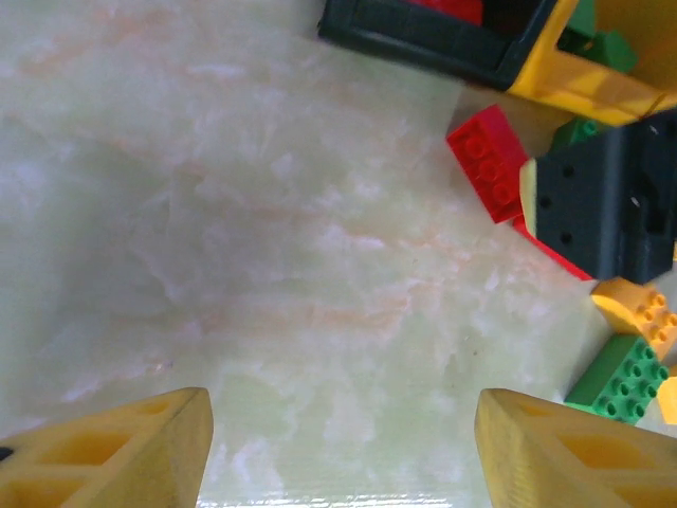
Taking rightward in the camera view as positive, is the sideways position of the orange-yellow brick @ (635,312) minus that of the gripper negative or positive?
positive
Before grasping, the arm should get the orange-yellow brick @ (635,312) into the image centre. Should the camera yaw right or left?
right
